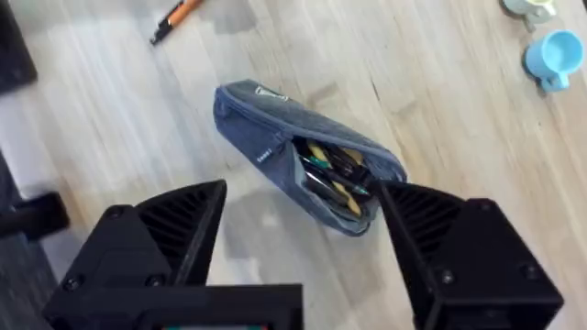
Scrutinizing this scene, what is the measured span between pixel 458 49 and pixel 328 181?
251 mm

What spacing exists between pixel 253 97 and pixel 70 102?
9.24 inches

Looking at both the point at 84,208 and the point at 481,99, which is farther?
the point at 481,99

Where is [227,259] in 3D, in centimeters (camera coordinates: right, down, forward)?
(-8.6, 12.4, 41.6)

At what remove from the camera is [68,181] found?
40.3cm

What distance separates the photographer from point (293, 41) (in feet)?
1.394

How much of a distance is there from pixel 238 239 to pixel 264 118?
168mm

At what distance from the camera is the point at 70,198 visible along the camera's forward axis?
0.403m

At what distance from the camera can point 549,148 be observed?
1.478ft

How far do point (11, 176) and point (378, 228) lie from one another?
462 millimetres

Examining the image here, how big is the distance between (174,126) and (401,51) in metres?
0.303

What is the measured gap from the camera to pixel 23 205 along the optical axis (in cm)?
37.7

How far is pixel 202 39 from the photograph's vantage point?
416 millimetres

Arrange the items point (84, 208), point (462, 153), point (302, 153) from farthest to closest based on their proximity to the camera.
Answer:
point (462, 153) > point (84, 208) > point (302, 153)

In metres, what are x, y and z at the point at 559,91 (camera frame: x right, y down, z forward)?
(0.355, -0.094, 0.453)

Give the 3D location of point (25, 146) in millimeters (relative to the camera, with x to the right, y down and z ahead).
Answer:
(-325, -17, 400)

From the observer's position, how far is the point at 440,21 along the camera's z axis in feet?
1.443

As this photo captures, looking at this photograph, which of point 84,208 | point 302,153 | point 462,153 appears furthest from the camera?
point 462,153

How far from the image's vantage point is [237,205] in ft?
1.372

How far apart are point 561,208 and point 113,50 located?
0.614 m

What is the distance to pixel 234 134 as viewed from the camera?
1.277ft

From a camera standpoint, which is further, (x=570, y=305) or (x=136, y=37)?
(x=570, y=305)

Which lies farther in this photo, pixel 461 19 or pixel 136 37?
pixel 461 19
